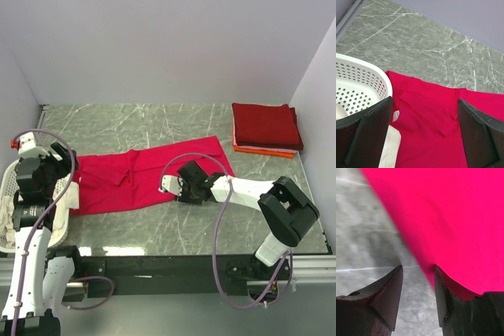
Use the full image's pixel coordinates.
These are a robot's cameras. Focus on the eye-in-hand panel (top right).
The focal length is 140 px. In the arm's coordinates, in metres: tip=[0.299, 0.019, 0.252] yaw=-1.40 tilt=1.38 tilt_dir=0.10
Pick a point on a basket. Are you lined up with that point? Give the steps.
Basket: at (354, 77)
Going straight down, the gripper lands at: (393, 131)
Offset right in the picture ≈ -0.118 m
Offset up in the picture ≈ 0.117 m
Picture right, in the arm's axes = (cos(yaw), sin(yaw)) = (cos(-1.40), sin(-1.40)) = (0.170, -0.985)
Picture up, in the arm's axes = (-sin(yaw), cos(yaw)) = (0.985, 0.170)
Move = offset right × picture right + offset up × picture up = -0.118 × (0.170, -0.985) + 0.117 × (0.985, 0.170) = (0.095, 0.136) m
Target = tip + move = (0.299, 0.019) + (0.095, 0.136) = (0.394, 0.155) m
Length of the move = √(0.095² + 0.136²) = 0.166 m
Lined up (within 0.02 m)? 0.166 ≥ 0.02, so no
